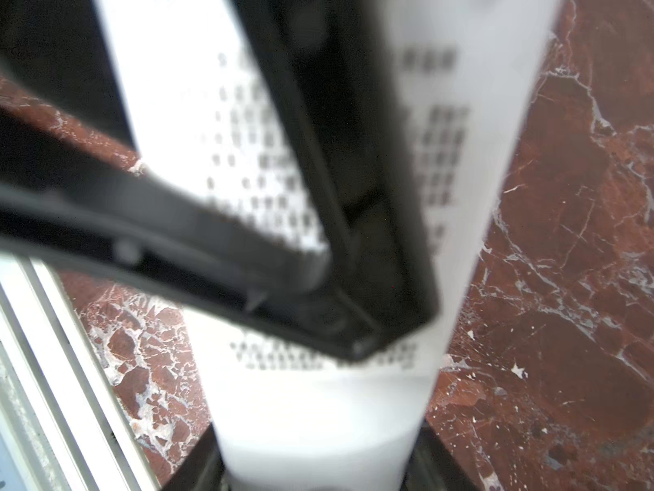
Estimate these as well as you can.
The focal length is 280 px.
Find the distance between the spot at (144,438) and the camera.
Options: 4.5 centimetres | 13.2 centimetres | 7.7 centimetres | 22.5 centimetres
22.5 centimetres
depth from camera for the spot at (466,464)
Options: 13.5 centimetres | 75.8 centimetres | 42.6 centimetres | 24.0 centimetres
24.0 centimetres
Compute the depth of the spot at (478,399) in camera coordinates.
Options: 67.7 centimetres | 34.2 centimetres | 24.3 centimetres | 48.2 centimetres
24.3 centimetres
